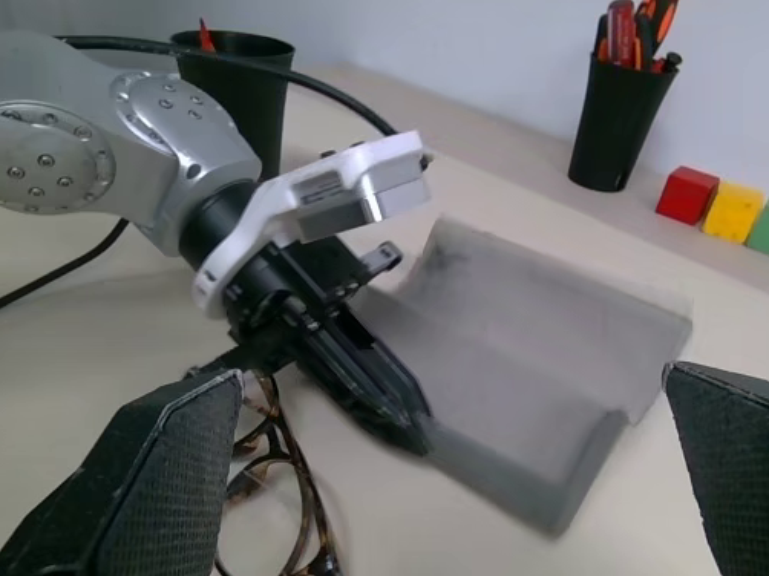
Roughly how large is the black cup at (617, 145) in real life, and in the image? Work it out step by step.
Actual span ~ 11.3 cm
Opposite edges: (608, 190), (633, 70)
Span in pixels = sqrt((633 - 608)**2 + (190 - 70)**2) = 123 px
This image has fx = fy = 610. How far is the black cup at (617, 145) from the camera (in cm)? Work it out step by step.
Depth = focal length * actual span / span in pixels = 610 * 11.3 / 123 = 56.0 cm
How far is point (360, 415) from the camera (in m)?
0.279
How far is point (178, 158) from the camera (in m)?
0.251
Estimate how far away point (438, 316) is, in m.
0.371
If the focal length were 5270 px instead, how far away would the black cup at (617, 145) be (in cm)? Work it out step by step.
Depth = focal length * actual span / span in pixels = 5270 * 11.3 / 123 = 484.2 cm
